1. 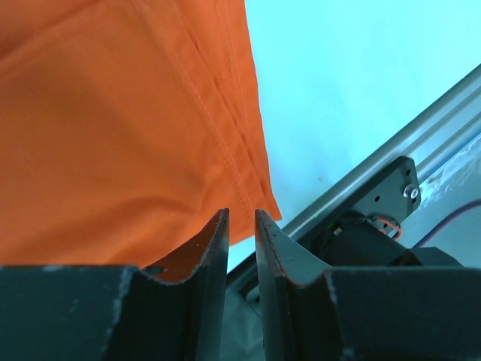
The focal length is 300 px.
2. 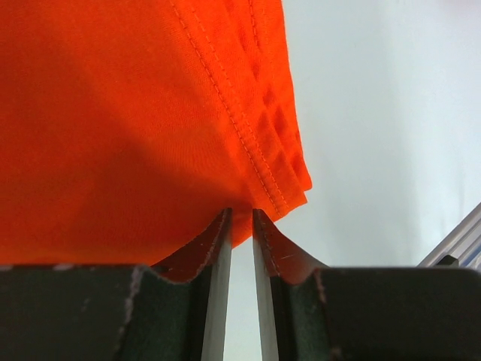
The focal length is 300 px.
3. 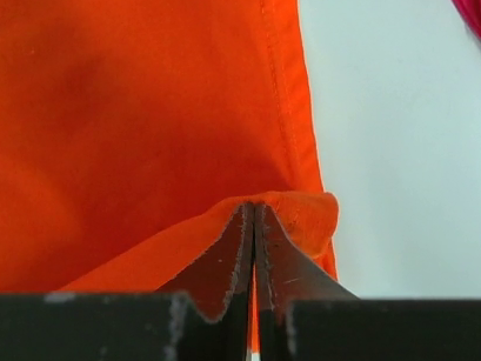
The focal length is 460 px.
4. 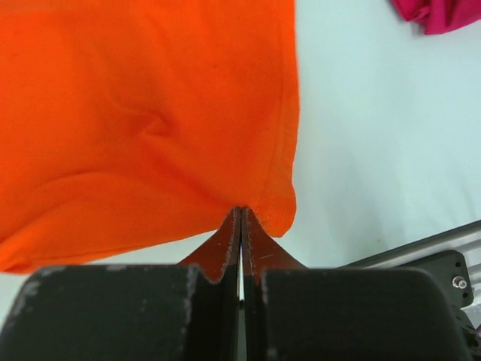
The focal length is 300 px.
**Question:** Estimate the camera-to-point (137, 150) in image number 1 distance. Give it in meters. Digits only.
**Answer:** 0.169

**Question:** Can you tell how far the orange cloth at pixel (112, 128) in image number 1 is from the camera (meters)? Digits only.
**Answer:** 0.160

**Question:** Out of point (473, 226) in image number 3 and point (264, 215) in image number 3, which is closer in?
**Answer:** point (264, 215) in image number 3

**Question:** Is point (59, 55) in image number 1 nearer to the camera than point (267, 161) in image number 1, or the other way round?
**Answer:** point (59, 55) in image number 1

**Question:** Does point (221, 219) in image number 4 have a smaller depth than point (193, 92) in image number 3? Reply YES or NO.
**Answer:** NO

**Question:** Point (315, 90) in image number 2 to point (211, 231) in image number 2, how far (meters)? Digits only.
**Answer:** 0.096

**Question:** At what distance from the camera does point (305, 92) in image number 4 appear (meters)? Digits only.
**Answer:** 0.322

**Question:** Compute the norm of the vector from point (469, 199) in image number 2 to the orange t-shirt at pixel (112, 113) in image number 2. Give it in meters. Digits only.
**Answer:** 0.343

